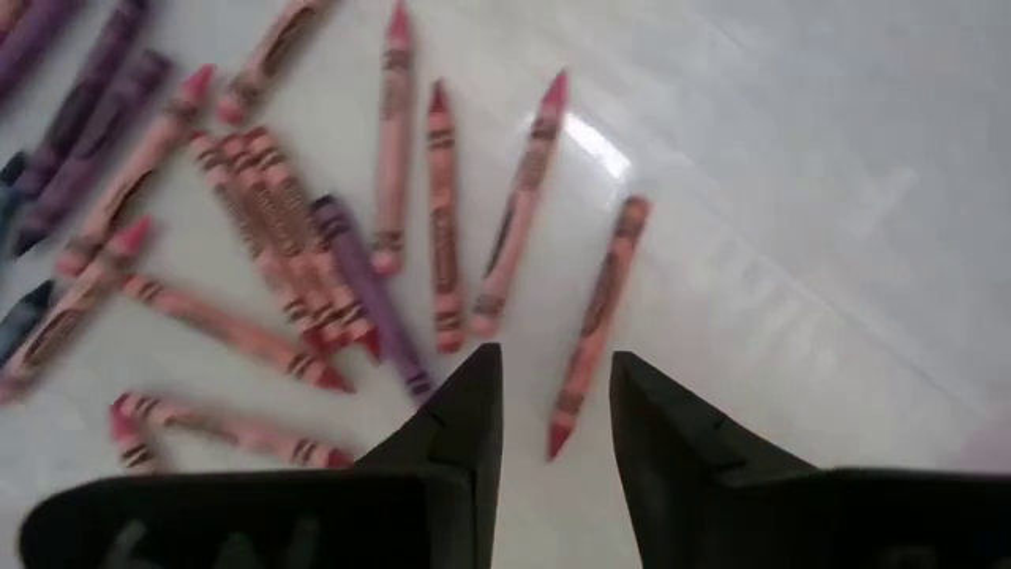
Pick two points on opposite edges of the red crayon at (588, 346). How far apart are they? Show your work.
Actual size ≈ 9.3 cm
Edges: (550, 459), (640, 196)
Apparent size = √((640 - 550)² + (459 - 196)²) = 278 px
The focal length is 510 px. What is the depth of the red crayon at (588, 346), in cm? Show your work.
Distance from the camera = focal length × actual size / apparent size = 510 × 9.3 / 278 = 17.1 cm
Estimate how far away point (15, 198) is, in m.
0.19
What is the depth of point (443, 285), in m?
0.17
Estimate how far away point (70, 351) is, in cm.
19.2
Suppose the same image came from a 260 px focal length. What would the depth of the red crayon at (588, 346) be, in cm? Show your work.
Distance from the camera = focal length × actual size / apparent size = 260 × 9.3 / 278 = 8.7 cm
